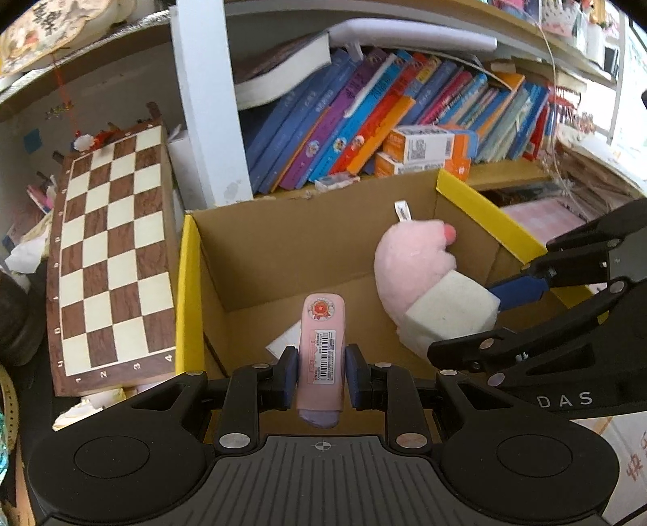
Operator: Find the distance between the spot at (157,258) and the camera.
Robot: around 22.7 centimetres
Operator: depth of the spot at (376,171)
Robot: around 41.7 centimetres
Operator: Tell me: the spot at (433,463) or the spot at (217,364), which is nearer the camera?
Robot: the spot at (433,463)
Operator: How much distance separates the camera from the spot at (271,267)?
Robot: around 27.4 centimetres
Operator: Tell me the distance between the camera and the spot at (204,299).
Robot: around 19.7 centimetres
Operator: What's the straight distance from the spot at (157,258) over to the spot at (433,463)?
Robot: around 24.7 centimetres
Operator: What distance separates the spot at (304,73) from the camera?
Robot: around 26.7 centimetres
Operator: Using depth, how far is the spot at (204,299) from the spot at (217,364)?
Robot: around 4.6 centimetres
